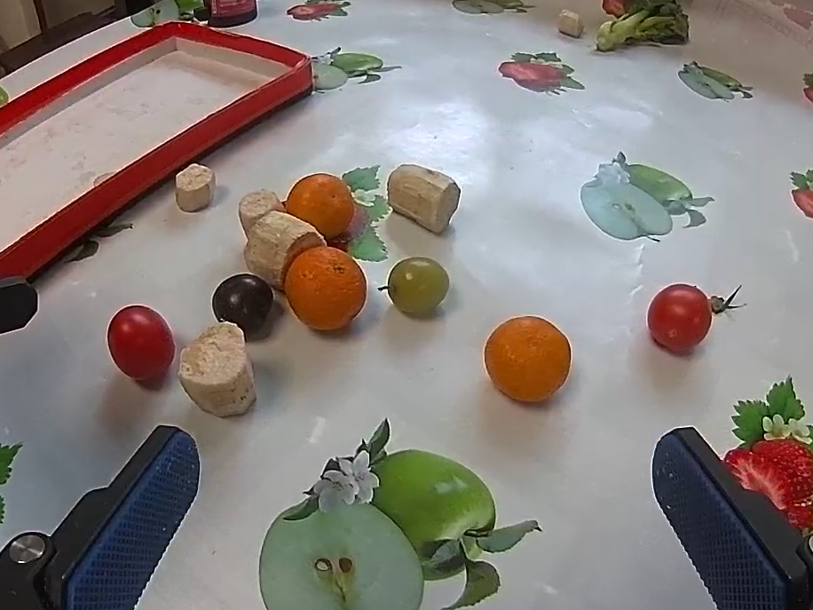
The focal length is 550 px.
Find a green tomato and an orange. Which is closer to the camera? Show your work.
Green tomato: at (416, 284), depth ≈ 24.2 cm
Orange: at (524, 357), depth ≈ 20.9 cm
Comparison: 20.9 < 24.2
Closer: orange
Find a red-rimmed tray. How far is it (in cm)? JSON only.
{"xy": [81, 144], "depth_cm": 34.9}
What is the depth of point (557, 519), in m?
0.186
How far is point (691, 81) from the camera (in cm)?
46.3
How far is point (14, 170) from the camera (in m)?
0.325
